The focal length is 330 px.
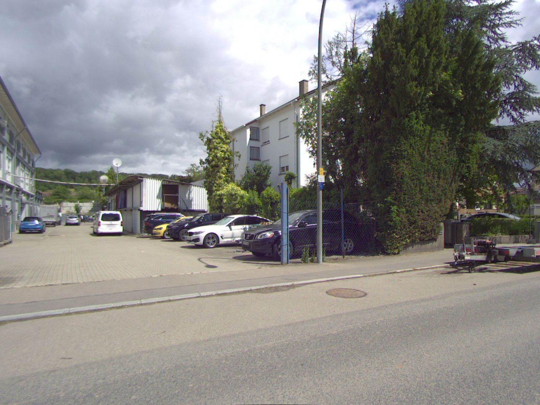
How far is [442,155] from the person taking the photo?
40.7 feet

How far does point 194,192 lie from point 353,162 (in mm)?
19476

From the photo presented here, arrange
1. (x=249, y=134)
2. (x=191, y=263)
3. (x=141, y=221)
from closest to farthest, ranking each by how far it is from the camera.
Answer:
(x=191, y=263), (x=141, y=221), (x=249, y=134)

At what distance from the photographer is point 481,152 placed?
13528 millimetres

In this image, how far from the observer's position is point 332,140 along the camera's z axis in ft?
45.4

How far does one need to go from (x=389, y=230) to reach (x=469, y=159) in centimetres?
481

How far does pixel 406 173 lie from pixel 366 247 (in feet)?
9.66

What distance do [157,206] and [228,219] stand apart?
557 inches

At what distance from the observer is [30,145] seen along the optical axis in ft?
141

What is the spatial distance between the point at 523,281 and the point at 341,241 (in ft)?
16.5

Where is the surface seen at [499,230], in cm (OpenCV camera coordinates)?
(1129, 132, 1610)

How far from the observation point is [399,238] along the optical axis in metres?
12.0

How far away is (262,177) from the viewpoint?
2492 centimetres

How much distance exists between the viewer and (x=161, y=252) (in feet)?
41.9

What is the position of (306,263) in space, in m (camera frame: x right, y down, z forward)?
(1.05, 1.66, 9.44)

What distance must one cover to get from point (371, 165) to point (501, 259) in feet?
16.7

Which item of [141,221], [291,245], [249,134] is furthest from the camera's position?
[249,134]

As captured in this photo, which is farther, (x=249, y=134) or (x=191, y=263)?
(x=249, y=134)

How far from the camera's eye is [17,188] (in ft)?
114

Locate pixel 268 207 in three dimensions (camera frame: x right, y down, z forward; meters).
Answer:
(-0.09, 0.27, 19.41)

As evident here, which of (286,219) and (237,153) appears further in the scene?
(237,153)

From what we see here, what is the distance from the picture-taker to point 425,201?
485 inches

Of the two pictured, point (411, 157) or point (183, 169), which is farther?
point (183, 169)
